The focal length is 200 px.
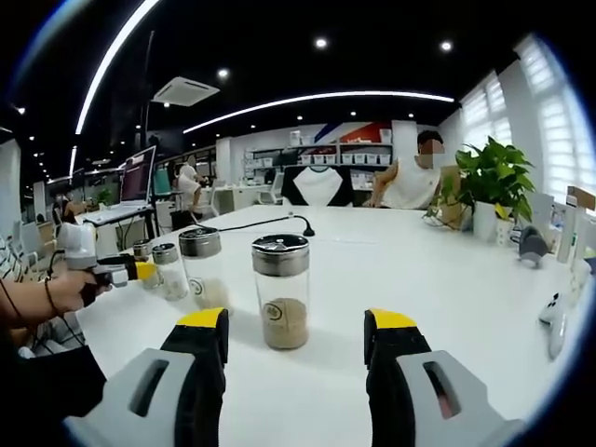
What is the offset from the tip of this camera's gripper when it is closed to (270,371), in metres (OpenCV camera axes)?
(-0.037, 0.093, 0.027)

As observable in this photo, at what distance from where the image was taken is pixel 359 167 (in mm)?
4631

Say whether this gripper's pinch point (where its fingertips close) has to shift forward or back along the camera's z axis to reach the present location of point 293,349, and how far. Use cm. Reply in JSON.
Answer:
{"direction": "forward", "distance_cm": 5.8}

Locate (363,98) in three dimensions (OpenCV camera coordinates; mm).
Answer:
(1596, -2945, 3760)

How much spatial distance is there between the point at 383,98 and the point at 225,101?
3.592 metres

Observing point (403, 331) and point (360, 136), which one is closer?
point (403, 331)

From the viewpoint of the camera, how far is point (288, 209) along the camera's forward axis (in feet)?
3.644

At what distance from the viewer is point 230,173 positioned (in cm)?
556.1

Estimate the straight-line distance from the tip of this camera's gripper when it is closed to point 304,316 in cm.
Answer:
6.9

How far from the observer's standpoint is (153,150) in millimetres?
594

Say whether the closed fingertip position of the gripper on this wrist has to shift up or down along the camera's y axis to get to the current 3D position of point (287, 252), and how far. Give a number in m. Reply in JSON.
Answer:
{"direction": "up", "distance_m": 0.031}

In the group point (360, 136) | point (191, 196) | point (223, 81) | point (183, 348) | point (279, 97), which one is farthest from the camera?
point (360, 136)

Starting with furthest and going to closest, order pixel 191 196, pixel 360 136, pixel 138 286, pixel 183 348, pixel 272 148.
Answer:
pixel 272 148, pixel 360 136, pixel 191 196, pixel 138 286, pixel 183 348

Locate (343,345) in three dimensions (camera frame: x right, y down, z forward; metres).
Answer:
(0.053, 0.138, 0.186)

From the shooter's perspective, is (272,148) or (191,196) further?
(272,148)

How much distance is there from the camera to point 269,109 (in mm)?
4605

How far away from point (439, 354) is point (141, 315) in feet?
1.144

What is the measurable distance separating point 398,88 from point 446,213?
147.20 inches

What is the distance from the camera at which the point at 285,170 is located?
1.284 metres

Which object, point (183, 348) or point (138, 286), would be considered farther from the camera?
point (138, 286)

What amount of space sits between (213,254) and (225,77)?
133.64 inches

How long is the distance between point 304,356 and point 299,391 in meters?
0.047

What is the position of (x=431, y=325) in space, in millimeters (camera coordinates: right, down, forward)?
(179, 135, 187)

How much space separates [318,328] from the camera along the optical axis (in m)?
0.220

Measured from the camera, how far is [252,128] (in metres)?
5.374

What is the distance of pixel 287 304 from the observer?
0.170 meters

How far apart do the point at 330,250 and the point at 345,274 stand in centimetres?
12.5
